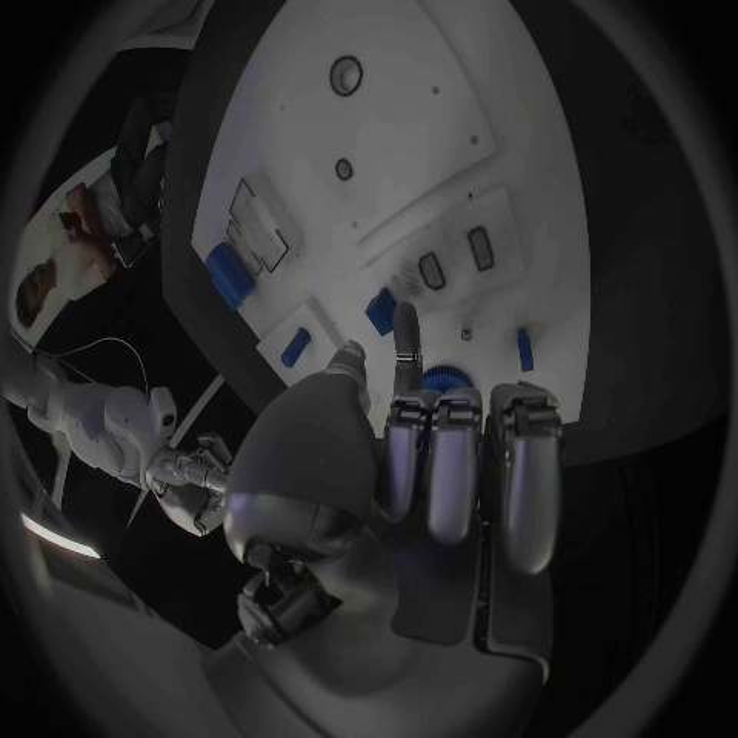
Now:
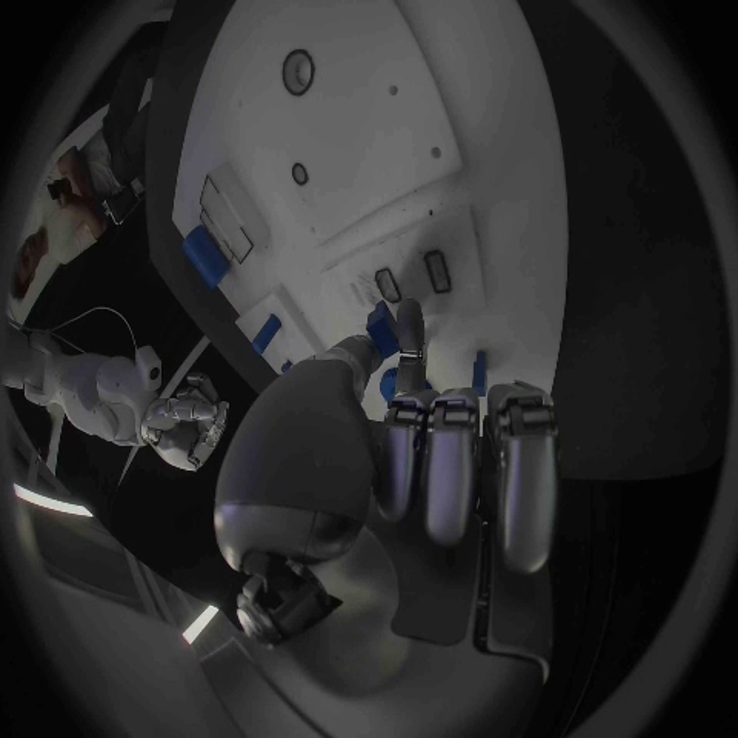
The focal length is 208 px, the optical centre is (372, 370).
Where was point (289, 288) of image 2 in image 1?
[321, 297]
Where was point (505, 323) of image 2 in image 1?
[541, 294]
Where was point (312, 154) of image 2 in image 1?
[359, 149]
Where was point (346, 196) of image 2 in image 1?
[392, 185]
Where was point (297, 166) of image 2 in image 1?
[341, 162]
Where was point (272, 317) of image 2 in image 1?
[301, 331]
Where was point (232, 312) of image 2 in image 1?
[253, 338]
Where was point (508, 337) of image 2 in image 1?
[545, 308]
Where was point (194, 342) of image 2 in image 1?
[206, 384]
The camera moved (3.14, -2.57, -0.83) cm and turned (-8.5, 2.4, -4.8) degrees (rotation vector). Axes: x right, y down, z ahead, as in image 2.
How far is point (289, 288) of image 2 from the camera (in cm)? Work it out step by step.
In image 1: (321, 297)
Lens distortion: too large to triangulate
Estimated depth ≈ 19.7 cm
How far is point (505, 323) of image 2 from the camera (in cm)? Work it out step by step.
In image 1: (541, 294)
Lens distortion: too large to triangulate
Estimated depth ≈ 12.5 cm
